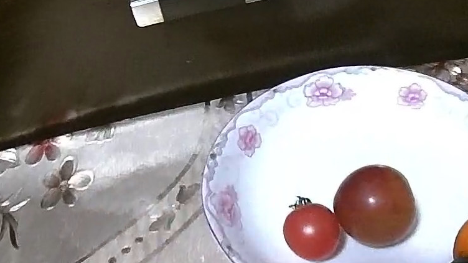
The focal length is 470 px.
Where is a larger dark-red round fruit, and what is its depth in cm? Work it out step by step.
Location: (374, 201)
Edge pixels: (359, 168), (390, 245)
Size in pixels = sqrt((390 - 359)**2 + (245 - 168)**2) = 83 px
True size ~ 4.1 cm
Depth = focal length * true size / size in pixels = 470 * 4.1 / 83 = 23.2 cm
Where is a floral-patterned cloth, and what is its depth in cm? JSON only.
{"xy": [86, 230], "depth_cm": 27.6}
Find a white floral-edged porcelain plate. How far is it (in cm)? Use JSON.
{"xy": [294, 143], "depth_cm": 29.0}
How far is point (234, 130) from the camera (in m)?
0.277
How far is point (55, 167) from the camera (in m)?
0.311
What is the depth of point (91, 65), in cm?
30.2
